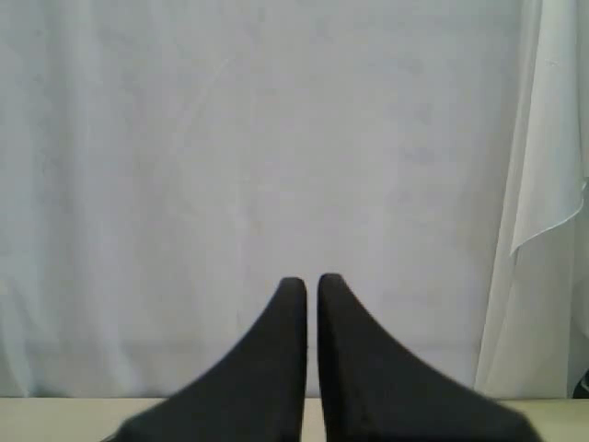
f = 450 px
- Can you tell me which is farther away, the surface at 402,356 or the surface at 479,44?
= surface at 479,44
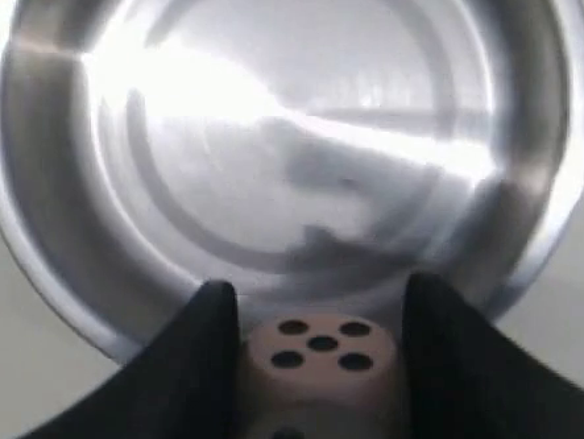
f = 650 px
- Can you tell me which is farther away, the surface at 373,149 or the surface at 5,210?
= surface at 373,149
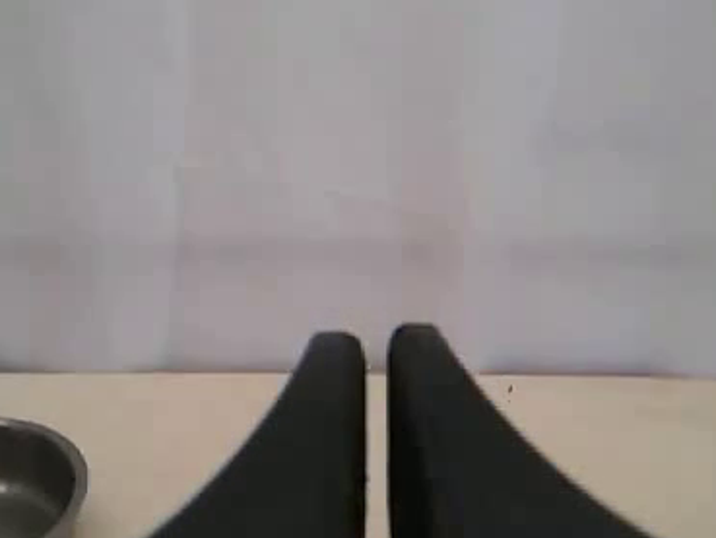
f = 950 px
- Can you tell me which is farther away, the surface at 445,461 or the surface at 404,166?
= surface at 404,166
